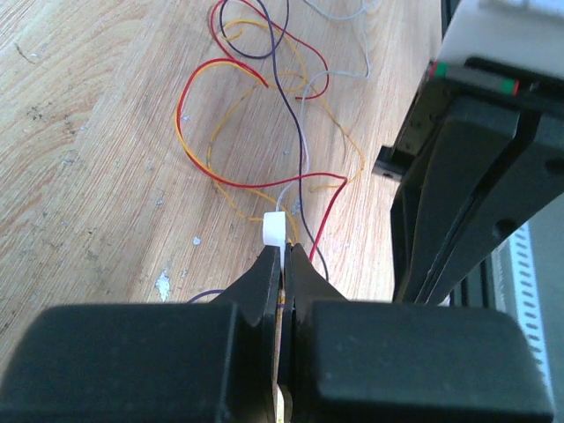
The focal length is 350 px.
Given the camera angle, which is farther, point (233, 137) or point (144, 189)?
point (233, 137)

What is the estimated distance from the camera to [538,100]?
0.375 ft

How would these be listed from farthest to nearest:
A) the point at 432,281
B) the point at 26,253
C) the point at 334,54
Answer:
the point at 334,54 → the point at 26,253 → the point at 432,281

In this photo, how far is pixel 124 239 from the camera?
0.209m

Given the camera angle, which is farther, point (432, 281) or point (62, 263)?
point (62, 263)

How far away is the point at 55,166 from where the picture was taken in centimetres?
20.4

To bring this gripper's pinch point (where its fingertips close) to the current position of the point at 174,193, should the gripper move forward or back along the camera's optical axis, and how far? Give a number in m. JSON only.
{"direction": "forward", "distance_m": 0.082}

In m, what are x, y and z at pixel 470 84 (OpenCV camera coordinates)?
(0.065, -0.044, 0.118)

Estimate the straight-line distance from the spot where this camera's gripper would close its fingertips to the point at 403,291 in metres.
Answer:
0.071

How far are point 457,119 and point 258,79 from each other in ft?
0.696

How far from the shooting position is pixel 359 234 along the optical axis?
29.4cm

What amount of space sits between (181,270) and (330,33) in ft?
0.950

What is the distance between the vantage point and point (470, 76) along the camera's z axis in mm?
120

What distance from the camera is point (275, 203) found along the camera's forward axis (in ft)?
0.872

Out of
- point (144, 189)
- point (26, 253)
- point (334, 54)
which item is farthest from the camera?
point (334, 54)

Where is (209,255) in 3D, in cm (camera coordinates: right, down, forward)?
(-4.9, 2.8, 23.0)

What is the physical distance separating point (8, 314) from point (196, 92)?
0.608 ft

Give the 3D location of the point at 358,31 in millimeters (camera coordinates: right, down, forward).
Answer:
(85, -203, 383)

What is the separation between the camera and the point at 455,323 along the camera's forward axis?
0.106 ft

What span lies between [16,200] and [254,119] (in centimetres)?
17.0

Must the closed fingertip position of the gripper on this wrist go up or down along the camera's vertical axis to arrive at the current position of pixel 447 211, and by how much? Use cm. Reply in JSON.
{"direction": "up", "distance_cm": 1.9}

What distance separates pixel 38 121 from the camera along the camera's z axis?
0.207 m

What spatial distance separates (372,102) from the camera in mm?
355

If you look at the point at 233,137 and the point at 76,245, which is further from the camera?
the point at 233,137

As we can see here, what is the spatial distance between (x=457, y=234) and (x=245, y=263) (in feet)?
0.456

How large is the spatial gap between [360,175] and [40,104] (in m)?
0.247

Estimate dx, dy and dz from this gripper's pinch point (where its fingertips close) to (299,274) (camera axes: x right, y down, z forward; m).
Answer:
(0.011, 0.000, -0.048)
